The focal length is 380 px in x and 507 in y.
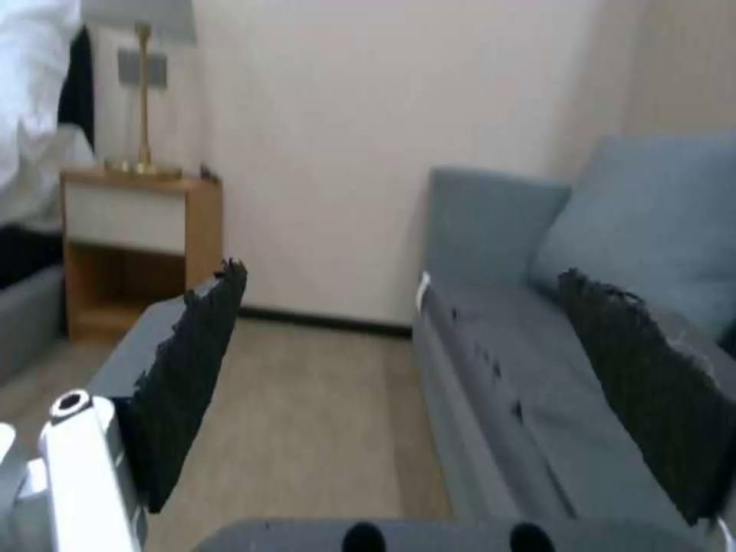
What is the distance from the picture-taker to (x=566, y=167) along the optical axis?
5.039 feet

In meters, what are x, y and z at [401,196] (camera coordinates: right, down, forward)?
(0.132, -0.251, 1.544)

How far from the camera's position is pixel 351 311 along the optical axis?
1619 mm

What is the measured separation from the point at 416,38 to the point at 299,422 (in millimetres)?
1136

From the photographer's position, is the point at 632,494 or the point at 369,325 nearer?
the point at 632,494

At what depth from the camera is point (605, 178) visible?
46.34 inches

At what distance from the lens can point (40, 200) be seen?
41.81 inches

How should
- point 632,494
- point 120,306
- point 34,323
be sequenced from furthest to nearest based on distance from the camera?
point 120,306 → point 34,323 → point 632,494

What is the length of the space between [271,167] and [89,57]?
728mm

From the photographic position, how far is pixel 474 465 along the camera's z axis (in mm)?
688

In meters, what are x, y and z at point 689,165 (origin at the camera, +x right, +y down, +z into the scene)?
(0.782, -0.207, 0.910)

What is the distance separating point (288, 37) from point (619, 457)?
4.673ft

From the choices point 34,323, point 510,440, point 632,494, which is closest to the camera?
point 632,494

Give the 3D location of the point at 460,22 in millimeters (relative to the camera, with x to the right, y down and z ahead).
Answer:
(349, -736, 1430)

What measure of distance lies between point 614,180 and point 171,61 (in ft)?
5.216

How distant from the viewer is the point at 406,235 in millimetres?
1574

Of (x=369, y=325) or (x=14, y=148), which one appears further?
(x=369, y=325)

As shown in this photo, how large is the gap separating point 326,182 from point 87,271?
0.877 metres

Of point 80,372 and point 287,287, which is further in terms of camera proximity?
point 287,287

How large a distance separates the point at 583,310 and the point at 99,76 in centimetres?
180.8

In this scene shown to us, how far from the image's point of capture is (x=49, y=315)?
1.161 metres

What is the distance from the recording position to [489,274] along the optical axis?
141.1 centimetres

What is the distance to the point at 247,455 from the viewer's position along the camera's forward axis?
0.939 meters
